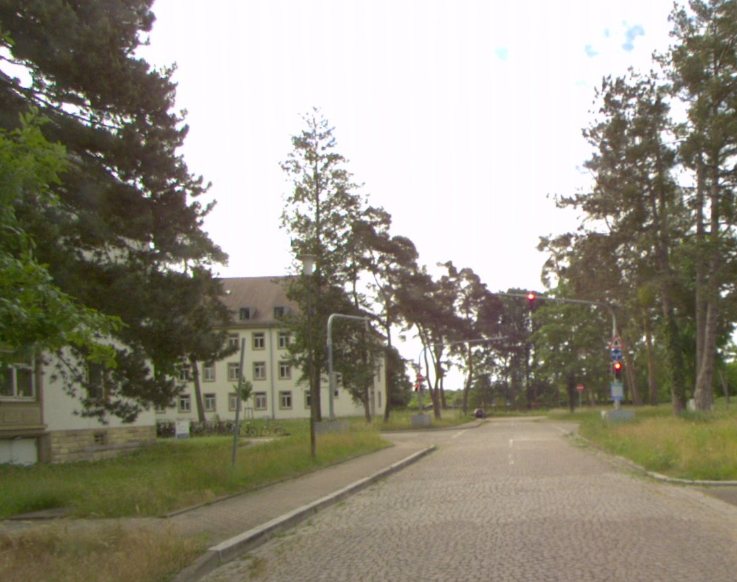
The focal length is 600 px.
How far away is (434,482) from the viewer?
13051 mm

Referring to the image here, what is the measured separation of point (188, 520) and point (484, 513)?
431 centimetres

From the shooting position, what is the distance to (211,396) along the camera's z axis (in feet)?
250

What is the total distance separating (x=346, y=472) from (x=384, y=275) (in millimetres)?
34316

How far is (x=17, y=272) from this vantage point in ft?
24.1

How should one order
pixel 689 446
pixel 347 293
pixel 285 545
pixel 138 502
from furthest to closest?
pixel 347 293 > pixel 689 446 > pixel 138 502 > pixel 285 545

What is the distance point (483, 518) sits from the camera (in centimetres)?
827

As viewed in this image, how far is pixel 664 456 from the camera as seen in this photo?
12215 millimetres

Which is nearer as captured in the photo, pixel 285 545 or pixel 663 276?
pixel 285 545

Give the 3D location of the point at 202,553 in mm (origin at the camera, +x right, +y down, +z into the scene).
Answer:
(-1827, 2988, 7100)

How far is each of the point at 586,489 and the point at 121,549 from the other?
7.53 meters

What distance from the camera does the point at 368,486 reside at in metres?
12.7

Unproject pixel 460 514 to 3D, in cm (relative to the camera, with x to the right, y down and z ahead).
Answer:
(137, 334, 874)

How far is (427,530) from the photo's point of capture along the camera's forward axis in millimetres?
7761

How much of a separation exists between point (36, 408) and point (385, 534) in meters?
22.2

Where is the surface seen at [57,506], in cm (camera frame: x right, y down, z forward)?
(-456, 333, 1017)

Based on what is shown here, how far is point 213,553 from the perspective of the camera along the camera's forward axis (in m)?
7.16

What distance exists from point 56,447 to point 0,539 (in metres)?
19.5

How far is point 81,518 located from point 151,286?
28.3ft

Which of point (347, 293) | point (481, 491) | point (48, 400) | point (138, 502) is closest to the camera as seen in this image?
point (138, 502)

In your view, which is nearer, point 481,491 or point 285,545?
point 285,545

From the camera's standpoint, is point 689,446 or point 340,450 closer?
point 689,446

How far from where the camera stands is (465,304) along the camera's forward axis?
71.8m
